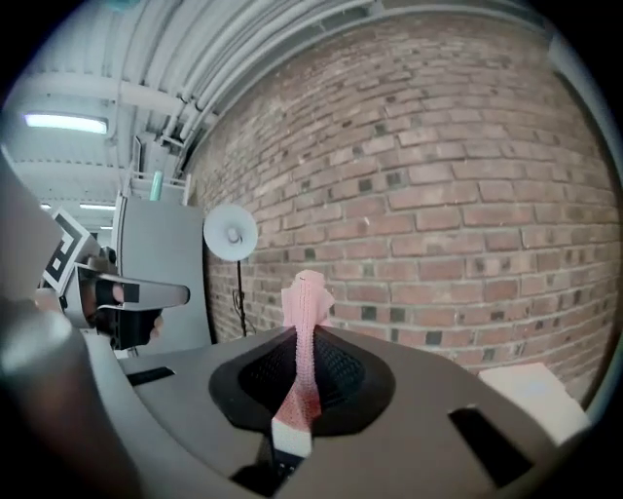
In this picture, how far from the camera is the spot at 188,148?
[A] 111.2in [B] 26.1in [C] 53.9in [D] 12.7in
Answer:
[C] 53.9in
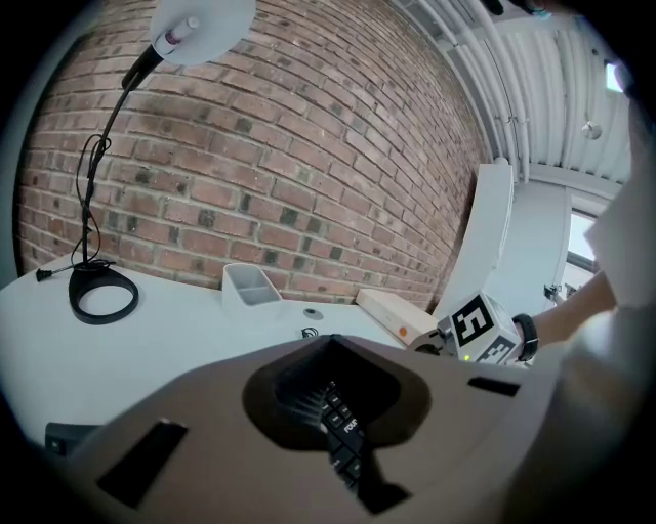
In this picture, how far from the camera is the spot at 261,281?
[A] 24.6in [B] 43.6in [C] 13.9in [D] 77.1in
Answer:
[C] 13.9in
